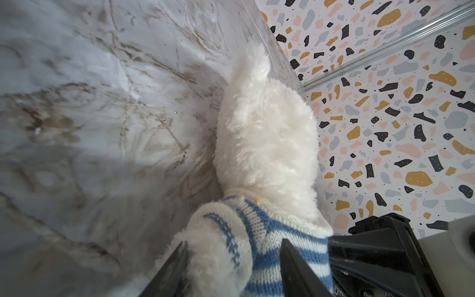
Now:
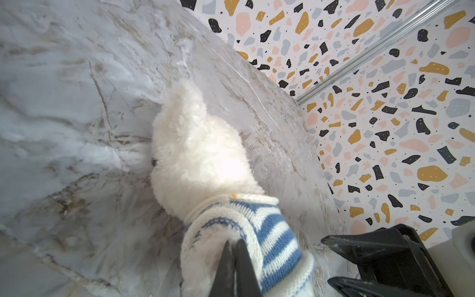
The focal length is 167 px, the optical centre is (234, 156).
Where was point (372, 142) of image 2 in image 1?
[369, 141]
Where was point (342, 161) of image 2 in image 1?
[337, 155]
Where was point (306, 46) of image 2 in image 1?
[329, 24]
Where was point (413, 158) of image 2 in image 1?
[405, 161]
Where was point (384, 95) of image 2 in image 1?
[391, 96]
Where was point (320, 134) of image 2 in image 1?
[320, 125]
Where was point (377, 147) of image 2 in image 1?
[373, 146]
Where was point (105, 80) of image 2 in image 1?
out of view
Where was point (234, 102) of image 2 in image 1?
hidden
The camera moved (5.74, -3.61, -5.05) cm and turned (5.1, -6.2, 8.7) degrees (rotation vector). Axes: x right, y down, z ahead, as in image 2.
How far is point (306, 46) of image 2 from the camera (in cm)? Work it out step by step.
Same point in image 1: (329, 24)
Lens distortion: small, but non-square pixels can throw off triangulation
Depth by eye ≈ 63.6 cm
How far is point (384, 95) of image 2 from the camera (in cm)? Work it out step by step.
Same point in image 1: (391, 96)
Lens distortion: small
Corrected for the turn = (391, 96) rotated by (-5.1, 6.2, -8.7) degrees = (411, 81)
Disparity in x = 411 - 384 = 27 px
Pixels from centre = 411 - 234 = 177 px
Depth = (focal length · move right - pixels from centre · move ahead) / disparity = (167 · 5.74 - 177 · (-5.05)) / 27 = (958.58 - (-893.85)) / 27 = 1852.43 / 27 = 68.6 cm
